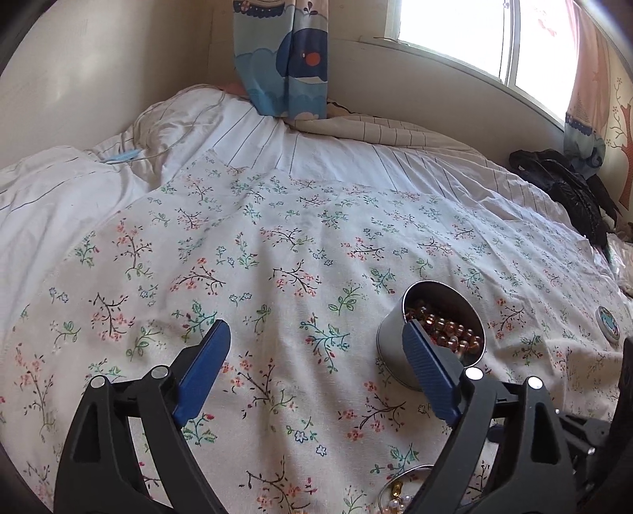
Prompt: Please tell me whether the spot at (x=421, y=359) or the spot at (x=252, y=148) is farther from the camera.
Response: the spot at (x=252, y=148)

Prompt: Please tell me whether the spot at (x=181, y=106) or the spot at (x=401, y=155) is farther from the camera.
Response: the spot at (x=401, y=155)

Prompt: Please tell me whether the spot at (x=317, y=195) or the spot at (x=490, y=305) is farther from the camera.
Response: the spot at (x=317, y=195)

